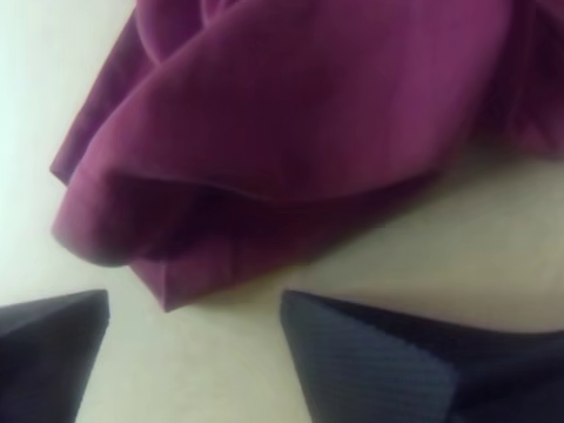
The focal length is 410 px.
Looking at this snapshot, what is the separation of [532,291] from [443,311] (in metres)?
0.031

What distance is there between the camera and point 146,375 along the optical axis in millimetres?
136

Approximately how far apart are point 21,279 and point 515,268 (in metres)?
0.191

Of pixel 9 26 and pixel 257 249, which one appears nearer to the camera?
pixel 257 249

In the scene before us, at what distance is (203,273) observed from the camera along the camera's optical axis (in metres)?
0.122

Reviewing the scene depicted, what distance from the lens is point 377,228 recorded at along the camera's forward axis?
0.391 ft

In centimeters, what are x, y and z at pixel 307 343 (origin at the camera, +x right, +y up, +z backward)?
(0.7, -3.2, -9.4)

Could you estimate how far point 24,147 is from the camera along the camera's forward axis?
0.490ft

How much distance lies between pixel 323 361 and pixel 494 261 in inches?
2.52

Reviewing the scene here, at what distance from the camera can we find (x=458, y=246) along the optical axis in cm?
11.4

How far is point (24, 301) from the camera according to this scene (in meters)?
0.150

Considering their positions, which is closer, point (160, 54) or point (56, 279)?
point (160, 54)

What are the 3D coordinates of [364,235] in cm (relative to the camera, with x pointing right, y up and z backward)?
(2.5, -0.7, -12.0)

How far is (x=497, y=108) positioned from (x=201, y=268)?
3.99 inches

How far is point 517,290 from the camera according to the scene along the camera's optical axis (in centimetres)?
11.0

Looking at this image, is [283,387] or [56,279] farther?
[56,279]

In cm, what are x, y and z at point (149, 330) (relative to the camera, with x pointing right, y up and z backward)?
(-4.6, -4.4, -13.5)

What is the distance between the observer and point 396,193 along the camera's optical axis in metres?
0.118

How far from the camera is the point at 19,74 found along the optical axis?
151 mm
